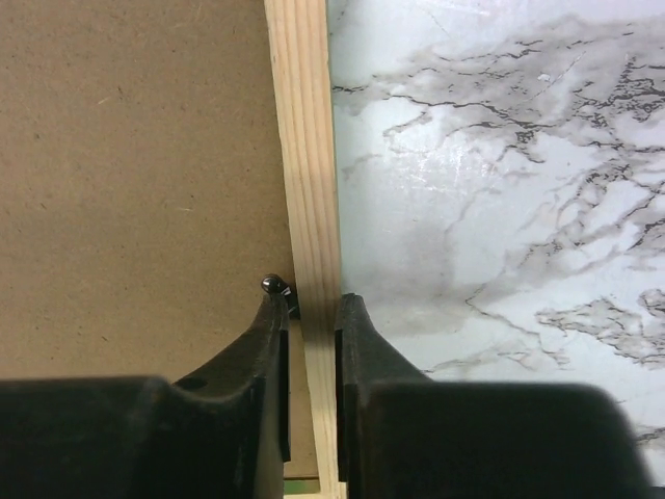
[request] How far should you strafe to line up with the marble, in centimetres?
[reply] Laterally, the marble lies away from the gripper tips by 6.0 cm right.
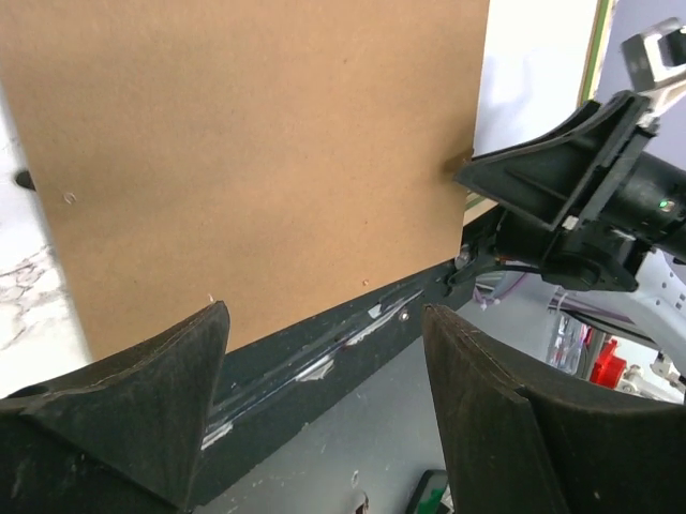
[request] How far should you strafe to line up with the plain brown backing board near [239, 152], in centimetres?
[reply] Laterally, the plain brown backing board lies away from the gripper tips by 5.2 cm left.
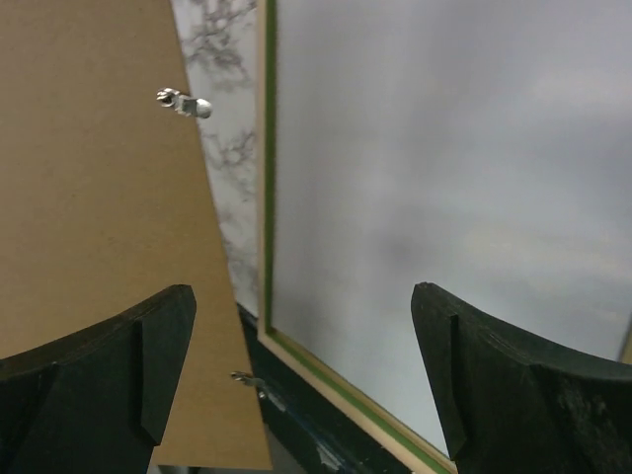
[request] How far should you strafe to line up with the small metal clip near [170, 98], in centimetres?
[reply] Laterally, the small metal clip near [170, 98] lies away from the gripper tips by 5.5 cm left.
